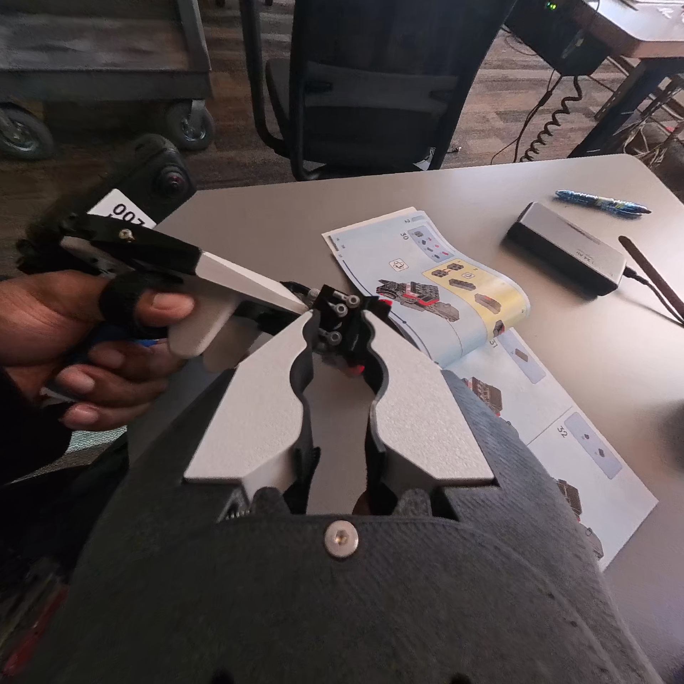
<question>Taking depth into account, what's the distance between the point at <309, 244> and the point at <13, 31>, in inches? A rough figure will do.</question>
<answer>about 81 in</answer>
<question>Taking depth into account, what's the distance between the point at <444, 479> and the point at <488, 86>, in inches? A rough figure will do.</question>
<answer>about 126 in</answer>
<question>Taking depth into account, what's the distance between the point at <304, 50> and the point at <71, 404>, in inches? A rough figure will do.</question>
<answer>about 32 in</answer>
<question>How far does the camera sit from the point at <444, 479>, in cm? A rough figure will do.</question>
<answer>about 6 cm</answer>
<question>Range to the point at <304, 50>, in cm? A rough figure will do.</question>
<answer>about 62 cm</answer>
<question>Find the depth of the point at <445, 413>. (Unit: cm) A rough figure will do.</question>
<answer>about 8 cm</answer>
